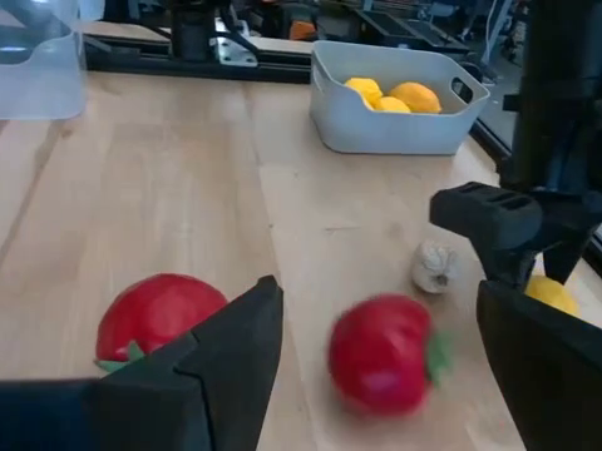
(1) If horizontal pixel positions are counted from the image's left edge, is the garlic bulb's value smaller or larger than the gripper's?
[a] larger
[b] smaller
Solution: a
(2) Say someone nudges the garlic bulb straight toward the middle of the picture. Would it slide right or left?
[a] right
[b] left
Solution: b
